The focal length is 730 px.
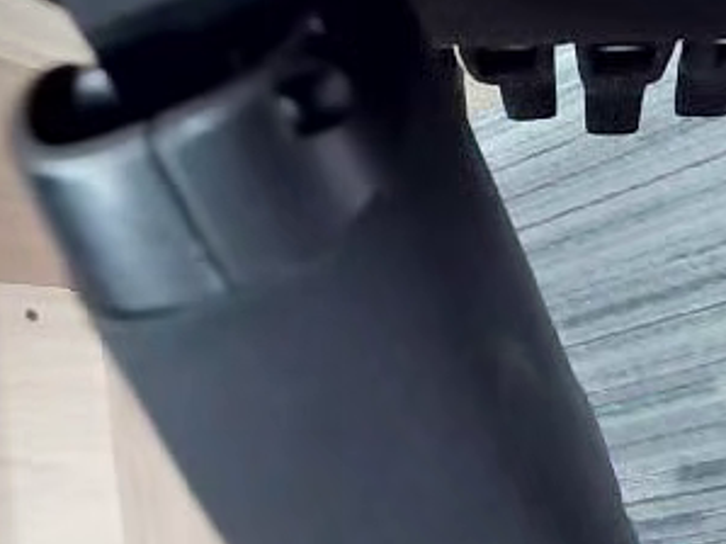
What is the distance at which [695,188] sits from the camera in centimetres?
58.0

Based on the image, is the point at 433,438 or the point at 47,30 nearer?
the point at 433,438

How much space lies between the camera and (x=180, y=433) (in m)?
0.06

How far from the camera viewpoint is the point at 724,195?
0.56 metres

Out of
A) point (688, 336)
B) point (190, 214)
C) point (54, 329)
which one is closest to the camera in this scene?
point (190, 214)

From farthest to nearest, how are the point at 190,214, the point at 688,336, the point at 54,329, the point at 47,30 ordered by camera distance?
the point at 54,329 → the point at 688,336 → the point at 47,30 → the point at 190,214

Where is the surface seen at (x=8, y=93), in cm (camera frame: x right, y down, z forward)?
(-20.1, -10.5, 47.7)

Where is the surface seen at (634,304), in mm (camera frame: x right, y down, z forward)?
(232, 29, 604)

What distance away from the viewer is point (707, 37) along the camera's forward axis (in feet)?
0.22

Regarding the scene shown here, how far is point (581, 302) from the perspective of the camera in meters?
0.64

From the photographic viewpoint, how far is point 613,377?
612 millimetres

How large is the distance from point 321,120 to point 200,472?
2.8 centimetres

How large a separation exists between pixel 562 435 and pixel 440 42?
37 millimetres

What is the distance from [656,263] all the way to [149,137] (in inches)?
23.94

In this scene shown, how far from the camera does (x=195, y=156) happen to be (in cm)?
4.7

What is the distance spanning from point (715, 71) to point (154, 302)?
3.73 inches

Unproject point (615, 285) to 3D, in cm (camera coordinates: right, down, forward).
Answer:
(21.9, 1.3, 61.6)

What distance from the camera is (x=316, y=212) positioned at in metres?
0.05

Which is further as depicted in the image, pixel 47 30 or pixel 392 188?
pixel 47 30

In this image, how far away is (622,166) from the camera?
0.62 metres

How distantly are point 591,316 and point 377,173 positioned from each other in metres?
0.61

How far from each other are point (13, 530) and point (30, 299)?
21.9 cm

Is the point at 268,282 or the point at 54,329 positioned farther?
the point at 54,329
